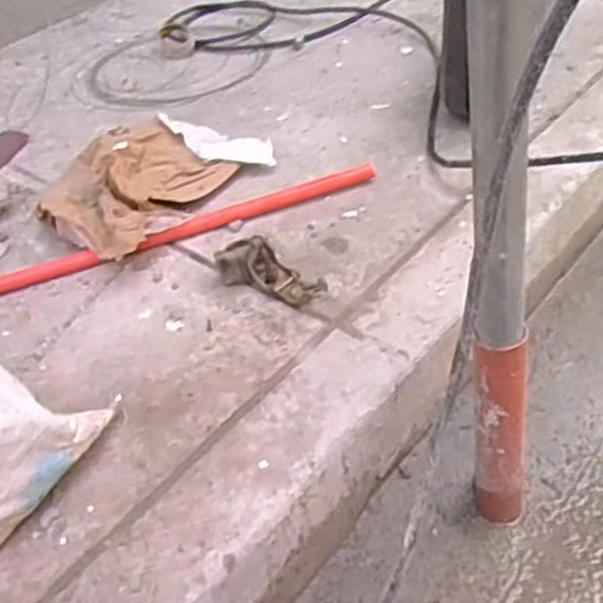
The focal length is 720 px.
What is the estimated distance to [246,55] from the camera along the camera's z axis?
5.202ft

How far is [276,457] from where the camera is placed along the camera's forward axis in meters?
0.80

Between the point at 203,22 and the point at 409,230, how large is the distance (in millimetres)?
934

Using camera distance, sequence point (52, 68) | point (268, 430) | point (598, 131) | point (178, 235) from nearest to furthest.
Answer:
point (268, 430) < point (178, 235) < point (598, 131) < point (52, 68)

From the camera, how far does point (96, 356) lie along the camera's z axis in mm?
945

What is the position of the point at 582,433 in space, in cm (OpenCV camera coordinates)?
(38.3, 18.0, 98.0)

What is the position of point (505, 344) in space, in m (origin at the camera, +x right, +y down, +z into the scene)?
(0.204, 0.043, 0.722)

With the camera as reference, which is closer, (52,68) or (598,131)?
(598,131)

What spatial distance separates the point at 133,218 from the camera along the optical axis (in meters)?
1.06

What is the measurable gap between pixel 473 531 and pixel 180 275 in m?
0.53

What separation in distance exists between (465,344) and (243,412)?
45.2 cm

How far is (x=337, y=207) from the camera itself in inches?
45.01

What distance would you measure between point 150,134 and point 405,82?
1.648 ft

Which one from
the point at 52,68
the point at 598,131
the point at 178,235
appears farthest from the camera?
the point at 52,68

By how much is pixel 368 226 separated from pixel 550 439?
1.307ft

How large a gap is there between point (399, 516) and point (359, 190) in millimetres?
518

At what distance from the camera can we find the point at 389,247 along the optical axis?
1.05 m

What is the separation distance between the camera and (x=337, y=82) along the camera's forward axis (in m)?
1.46

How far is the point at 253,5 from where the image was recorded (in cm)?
176.9

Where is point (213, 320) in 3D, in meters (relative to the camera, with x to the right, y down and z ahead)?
(-0.119, 0.025, 0.979)

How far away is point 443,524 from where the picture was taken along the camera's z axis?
35.97 inches
